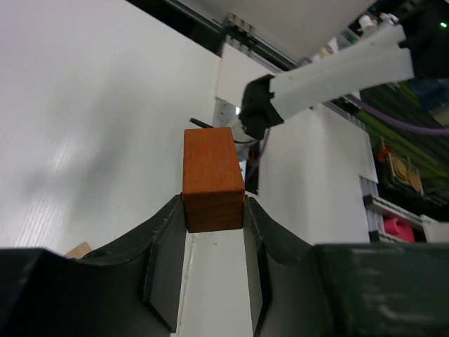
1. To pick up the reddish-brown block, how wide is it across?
2.9 cm
